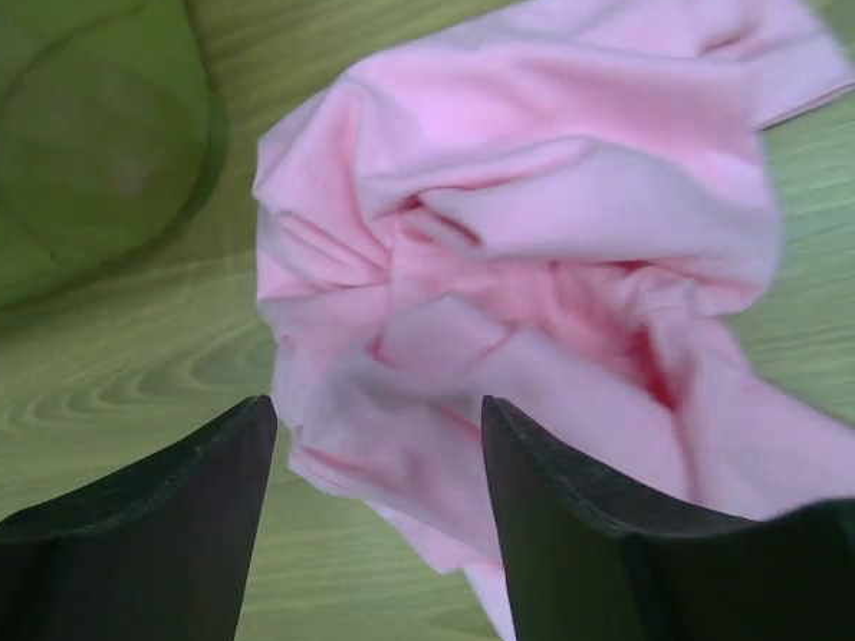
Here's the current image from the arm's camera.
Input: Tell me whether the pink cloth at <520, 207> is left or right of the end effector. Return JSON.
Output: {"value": "right"}
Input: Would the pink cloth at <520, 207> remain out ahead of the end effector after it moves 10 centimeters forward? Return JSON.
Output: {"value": false}
